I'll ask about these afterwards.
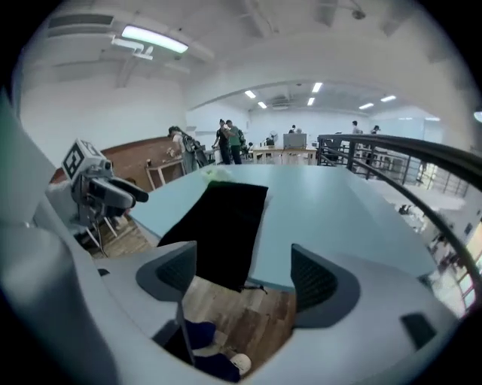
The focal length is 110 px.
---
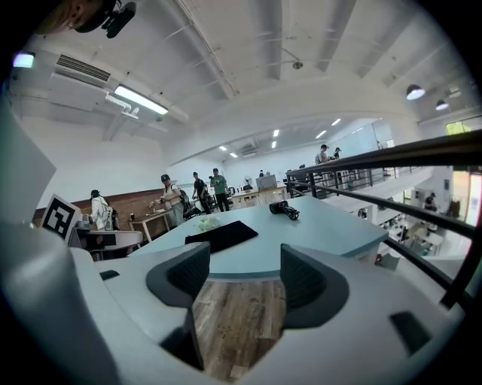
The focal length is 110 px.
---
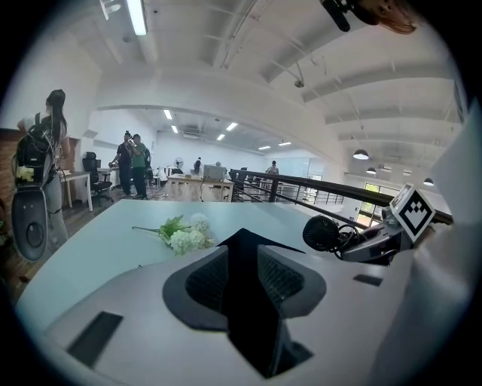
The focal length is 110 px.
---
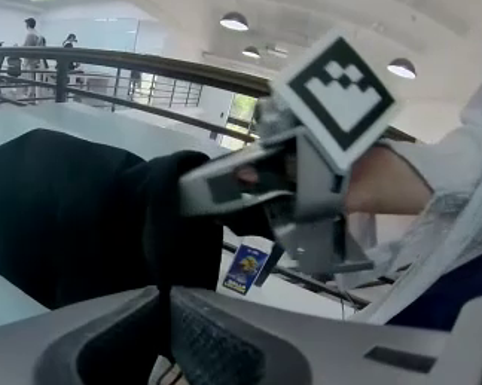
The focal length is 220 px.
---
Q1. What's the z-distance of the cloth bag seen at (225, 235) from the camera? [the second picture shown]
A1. approx. 0.55 m

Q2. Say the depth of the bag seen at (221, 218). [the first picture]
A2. approx. 0.31 m

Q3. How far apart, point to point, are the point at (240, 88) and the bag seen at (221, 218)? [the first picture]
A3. approx. 2.94 m

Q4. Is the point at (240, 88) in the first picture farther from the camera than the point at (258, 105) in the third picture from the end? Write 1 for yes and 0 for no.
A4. 0

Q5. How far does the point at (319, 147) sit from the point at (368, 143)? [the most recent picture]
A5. approx. 0.03 m

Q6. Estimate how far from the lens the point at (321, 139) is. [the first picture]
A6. approx. 1.82 m

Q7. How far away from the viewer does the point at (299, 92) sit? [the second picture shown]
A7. approx. 2.20 m

